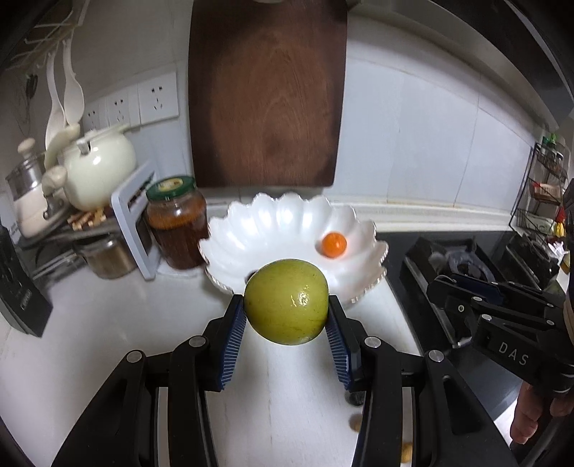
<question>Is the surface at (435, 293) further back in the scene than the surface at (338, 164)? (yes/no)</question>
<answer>no</answer>
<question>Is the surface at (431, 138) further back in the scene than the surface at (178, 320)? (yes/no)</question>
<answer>yes</answer>
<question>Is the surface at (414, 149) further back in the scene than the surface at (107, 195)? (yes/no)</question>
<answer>yes</answer>
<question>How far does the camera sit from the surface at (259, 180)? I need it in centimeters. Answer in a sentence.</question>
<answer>The surface at (259, 180) sits 39.8 centimetres from the camera.</answer>
